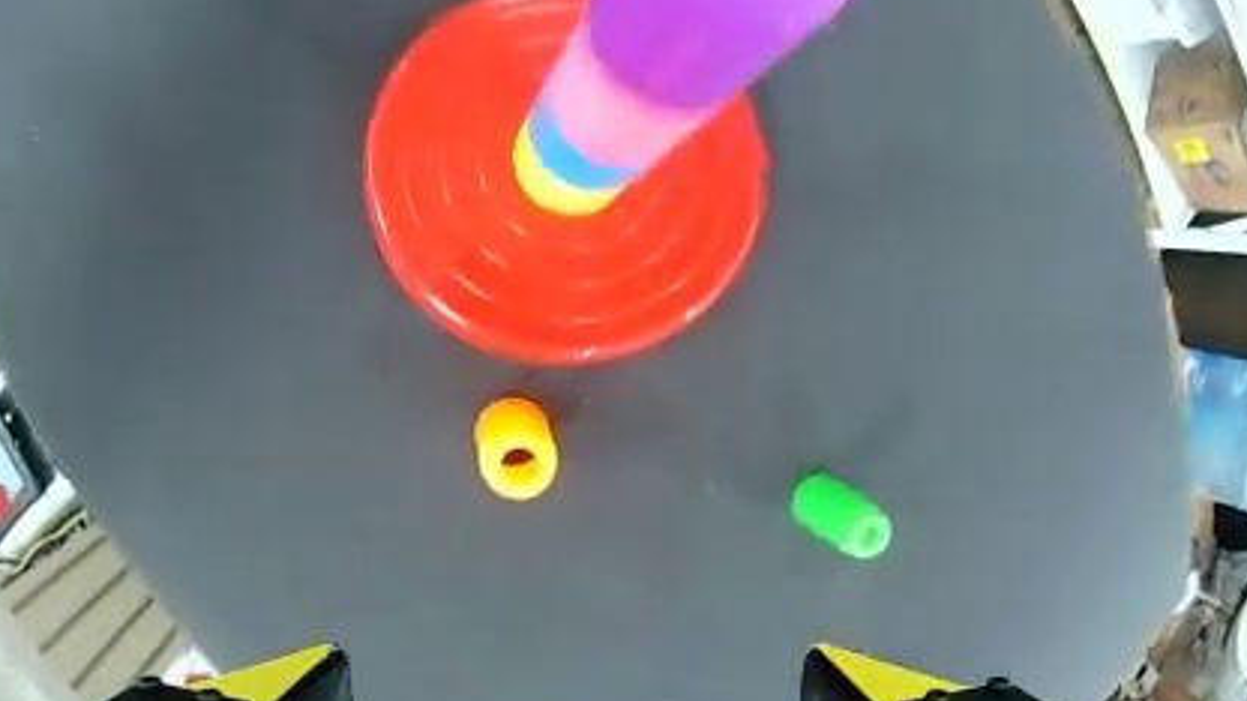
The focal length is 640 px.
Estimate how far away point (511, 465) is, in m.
0.23
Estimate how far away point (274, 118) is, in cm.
22.7
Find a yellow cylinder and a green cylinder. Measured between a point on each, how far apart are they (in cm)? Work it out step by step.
Yellow cylinder: pixel (514, 438), depth ~ 22.7 cm
Green cylinder: pixel (828, 507), depth ~ 28.7 cm
Offset across the image ~ 14.3 cm
Depth offset = 28.7 - 22.7 = 6.0 cm
Straight-line distance = sqrt(offset across the image**2 + depth offset**2) = sqrt(14.3**2 + 6.0**2) = 15.5 cm
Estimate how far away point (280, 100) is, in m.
0.23
